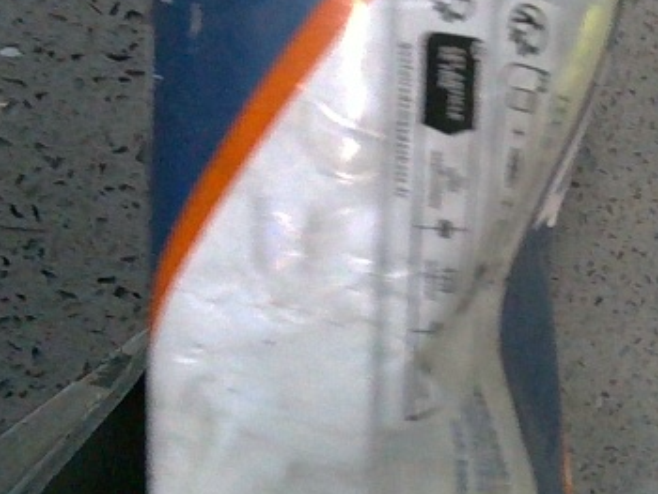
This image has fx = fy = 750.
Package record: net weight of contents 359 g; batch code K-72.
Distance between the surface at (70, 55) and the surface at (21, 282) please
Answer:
About 3.9 centimetres.
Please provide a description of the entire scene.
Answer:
A glossy plastic package in white and dark blue, with a curved orange stripe, fills the centre of the view. It lies in front of a grey surface with dark speckles, and blurred printed text and symbols run along its right side. A greyish strip and a dark area appear at the lower left.
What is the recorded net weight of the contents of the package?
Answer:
359 g
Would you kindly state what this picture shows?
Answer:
The picture shows a close, somewhat blurred view of a shiny plastic package against a speckled grey surface.
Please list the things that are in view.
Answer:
A printed plastic package, a speckled grey surface and a greyish strip at the lower left are in view.
